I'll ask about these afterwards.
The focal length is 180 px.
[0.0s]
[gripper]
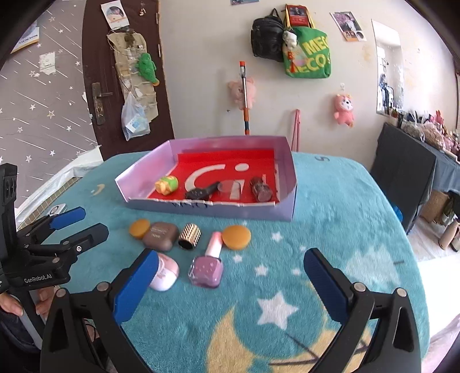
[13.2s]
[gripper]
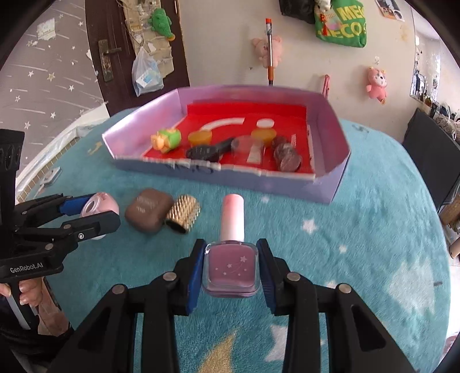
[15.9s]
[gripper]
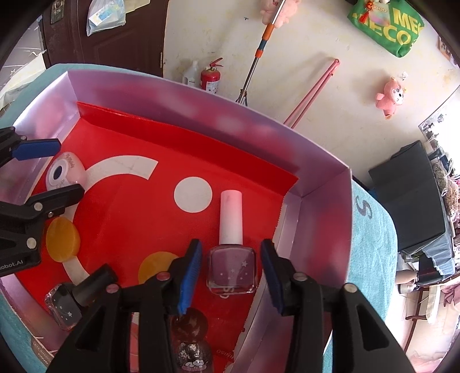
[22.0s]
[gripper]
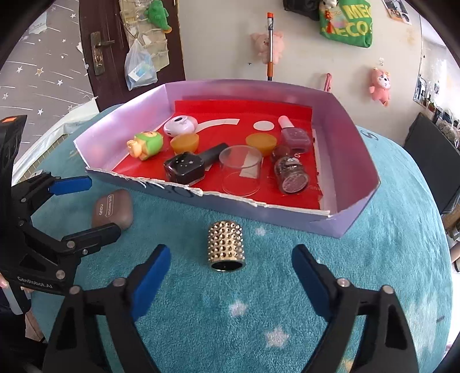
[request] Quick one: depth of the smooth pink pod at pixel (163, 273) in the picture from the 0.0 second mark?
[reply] Roughly 176 millimeters.
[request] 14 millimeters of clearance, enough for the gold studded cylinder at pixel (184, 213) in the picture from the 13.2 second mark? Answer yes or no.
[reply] No.
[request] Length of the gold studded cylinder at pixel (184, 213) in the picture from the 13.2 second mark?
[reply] It's about 37 millimeters long.
